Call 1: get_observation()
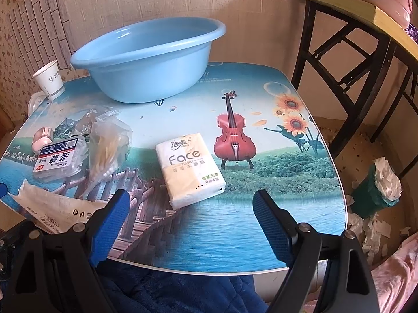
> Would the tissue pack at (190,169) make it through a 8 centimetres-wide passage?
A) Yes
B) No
A
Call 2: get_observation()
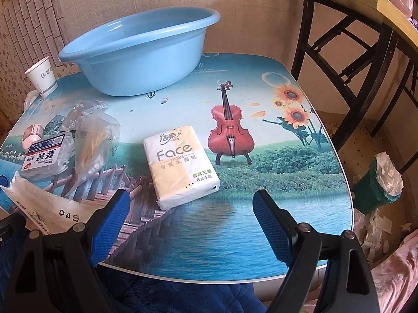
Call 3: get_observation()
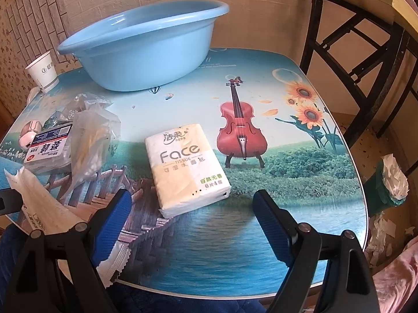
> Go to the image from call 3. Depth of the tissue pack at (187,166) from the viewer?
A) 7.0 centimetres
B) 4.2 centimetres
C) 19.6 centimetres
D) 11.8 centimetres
D
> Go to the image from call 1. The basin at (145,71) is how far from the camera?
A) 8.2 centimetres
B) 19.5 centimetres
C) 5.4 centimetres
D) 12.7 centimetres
B
